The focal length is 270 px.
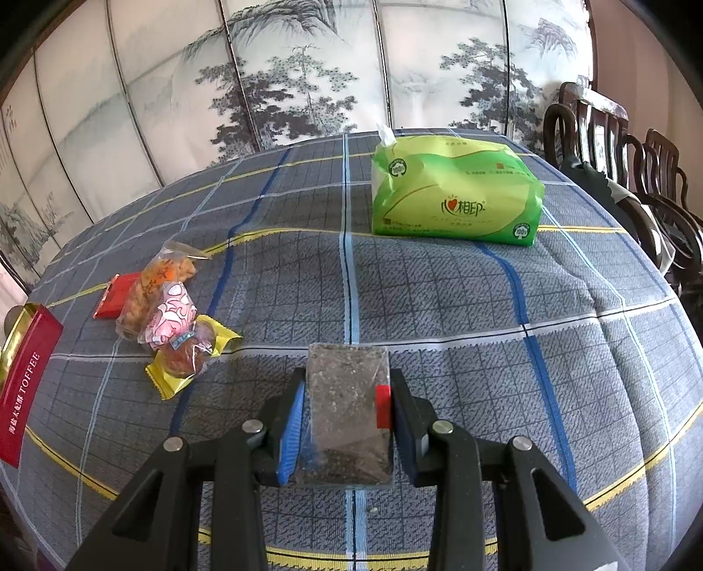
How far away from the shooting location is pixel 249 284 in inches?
7.61

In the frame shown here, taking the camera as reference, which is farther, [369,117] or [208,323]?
[369,117]

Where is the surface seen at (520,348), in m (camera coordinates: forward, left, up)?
(0.128, -0.098, -0.025)

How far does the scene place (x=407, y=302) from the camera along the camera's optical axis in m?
0.154

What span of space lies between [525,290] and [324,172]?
28.0 centimetres

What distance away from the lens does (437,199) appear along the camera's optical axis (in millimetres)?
170

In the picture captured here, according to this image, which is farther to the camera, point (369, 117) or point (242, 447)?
point (369, 117)

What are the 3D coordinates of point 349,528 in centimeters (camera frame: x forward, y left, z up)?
(8.5, -0.2, -9.5)

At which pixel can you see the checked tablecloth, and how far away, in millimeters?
[440, 308], 150 millimeters

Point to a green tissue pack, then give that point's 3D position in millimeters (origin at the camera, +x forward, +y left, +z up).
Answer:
[453,189], at (166, -75, 80)

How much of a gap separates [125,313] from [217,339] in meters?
0.105

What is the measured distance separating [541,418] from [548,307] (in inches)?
2.83

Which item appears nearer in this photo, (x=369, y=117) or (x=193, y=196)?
(x=193, y=196)

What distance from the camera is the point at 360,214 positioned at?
0.237 m

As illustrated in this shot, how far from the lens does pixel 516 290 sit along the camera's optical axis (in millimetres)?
145

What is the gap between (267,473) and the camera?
0.197 feet

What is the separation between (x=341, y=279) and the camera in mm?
173

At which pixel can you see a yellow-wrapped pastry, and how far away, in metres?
(189,356), 0.137 metres

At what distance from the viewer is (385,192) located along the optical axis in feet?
0.593

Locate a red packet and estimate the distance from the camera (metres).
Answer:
(115, 295), 0.204 metres

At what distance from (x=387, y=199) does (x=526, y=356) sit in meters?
0.139
